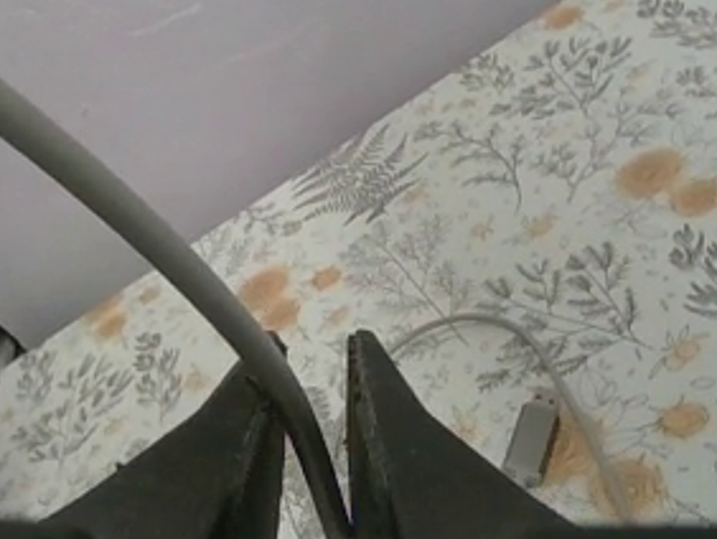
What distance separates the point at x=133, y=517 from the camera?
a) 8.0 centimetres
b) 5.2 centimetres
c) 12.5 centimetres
a

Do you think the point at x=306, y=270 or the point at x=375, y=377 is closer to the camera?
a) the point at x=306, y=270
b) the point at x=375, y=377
b

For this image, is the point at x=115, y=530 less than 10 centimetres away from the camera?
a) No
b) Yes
b

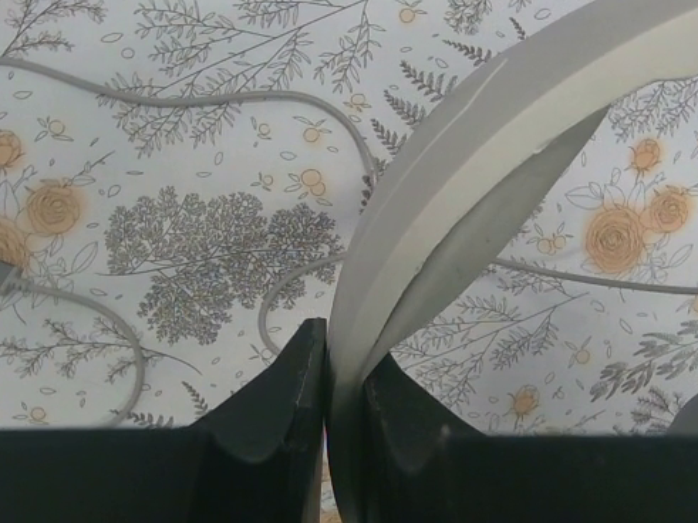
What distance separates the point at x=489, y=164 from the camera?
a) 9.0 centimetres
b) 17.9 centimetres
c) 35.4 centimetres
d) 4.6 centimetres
a

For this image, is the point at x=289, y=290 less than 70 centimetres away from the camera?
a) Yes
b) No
a

